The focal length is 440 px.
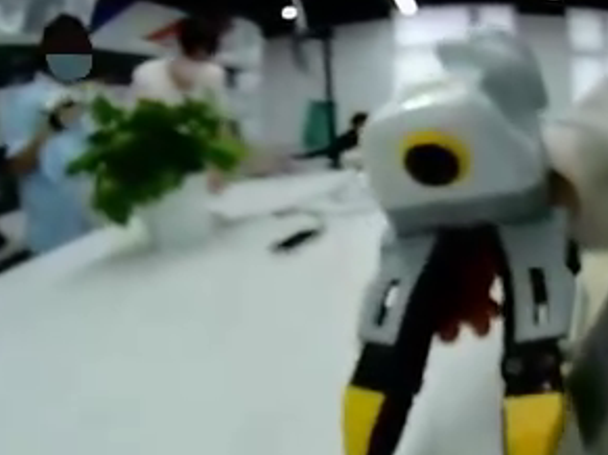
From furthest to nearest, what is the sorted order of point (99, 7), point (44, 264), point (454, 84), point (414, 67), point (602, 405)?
point (414, 67), point (99, 7), point (44, 264), point (602, 405), point (454, 84)

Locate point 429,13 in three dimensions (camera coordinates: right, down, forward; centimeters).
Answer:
(128.0, -255.5, 466.0)

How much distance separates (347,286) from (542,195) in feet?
1.037

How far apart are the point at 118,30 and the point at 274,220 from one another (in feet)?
10.417

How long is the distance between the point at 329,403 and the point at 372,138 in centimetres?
17.0

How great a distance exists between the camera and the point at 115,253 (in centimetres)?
88.7

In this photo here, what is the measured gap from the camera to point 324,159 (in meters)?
2.208

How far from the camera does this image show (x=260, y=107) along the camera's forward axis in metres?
4.825

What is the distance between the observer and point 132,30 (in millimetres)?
3341

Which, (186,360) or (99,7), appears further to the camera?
(99,7)

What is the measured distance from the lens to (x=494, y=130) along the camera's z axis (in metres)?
0.155

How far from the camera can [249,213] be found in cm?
105.7

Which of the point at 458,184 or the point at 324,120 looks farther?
the point at 324,120

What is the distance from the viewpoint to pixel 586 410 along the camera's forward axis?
21.9 centimetres

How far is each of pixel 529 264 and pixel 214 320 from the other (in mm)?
336

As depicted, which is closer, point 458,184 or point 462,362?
point 458,184

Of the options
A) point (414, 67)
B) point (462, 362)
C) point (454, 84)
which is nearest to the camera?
point (454, 84)

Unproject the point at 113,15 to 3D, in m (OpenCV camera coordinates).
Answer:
(-1.651, -1.756, 3.145)

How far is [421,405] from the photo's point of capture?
0.801 ft

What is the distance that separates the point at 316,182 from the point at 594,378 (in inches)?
54.11

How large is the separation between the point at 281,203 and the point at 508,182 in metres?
0.983

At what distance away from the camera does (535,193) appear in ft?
0.544

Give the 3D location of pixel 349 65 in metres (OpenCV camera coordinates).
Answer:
(0.451, -1.930, 5.059)
